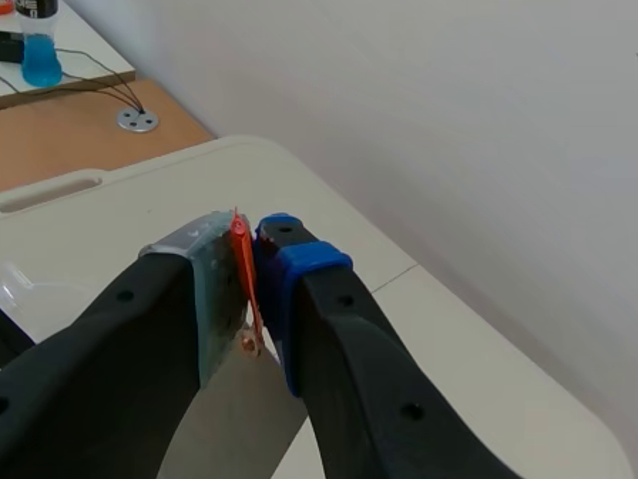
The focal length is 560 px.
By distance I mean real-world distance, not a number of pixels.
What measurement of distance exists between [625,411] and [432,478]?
708mm

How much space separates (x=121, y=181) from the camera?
1.886 feet

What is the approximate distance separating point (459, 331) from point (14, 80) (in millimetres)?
902

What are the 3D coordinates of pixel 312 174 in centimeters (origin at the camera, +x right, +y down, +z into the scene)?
(-0.8, -7.8, 66.7)

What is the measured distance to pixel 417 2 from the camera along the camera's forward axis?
0.637 meters

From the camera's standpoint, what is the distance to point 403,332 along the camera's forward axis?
53.1 centimetres

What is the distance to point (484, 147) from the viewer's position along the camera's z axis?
65.0cm

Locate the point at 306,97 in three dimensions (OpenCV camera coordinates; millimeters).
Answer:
(-18, -211, 826)

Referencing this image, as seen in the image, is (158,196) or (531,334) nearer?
(158,196)

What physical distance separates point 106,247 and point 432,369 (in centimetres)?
31.9

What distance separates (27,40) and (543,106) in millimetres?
868

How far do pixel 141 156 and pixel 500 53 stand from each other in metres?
0.619

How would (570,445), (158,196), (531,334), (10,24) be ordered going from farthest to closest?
1. (10,24)
2. (531,334)
3. (158,196)
4. (570,445)

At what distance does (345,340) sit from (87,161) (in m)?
0.926

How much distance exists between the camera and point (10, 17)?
1.132m

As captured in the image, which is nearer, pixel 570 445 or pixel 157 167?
pixel 570 445

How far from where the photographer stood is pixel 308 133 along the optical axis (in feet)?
2.798

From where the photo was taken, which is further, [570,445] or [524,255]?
[524,255]

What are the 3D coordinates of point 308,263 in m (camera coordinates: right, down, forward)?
(-0.002, 0.004, 0.102)

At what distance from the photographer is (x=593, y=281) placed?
61.9 cm

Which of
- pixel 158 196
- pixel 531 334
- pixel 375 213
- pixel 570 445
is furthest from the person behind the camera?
pixel 375 213

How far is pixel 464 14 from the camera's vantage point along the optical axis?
1.982 ft

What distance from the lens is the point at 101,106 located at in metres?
1.023
